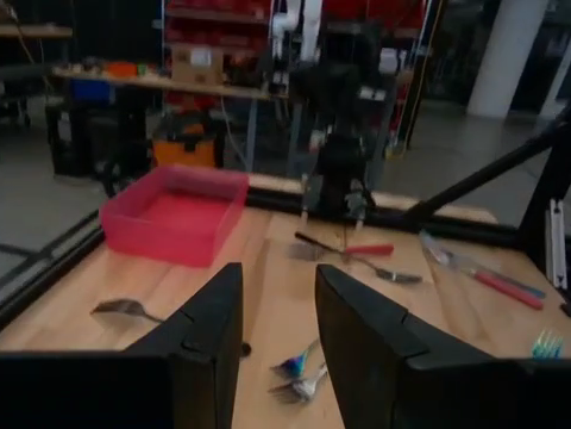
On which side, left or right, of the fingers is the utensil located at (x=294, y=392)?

right

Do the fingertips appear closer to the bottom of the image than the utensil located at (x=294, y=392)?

no

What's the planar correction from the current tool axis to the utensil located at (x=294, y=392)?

right 3.1 cm and down 24.8 cm

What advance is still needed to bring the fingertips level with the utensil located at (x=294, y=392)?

21.4 cm

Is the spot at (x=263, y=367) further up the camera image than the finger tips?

no

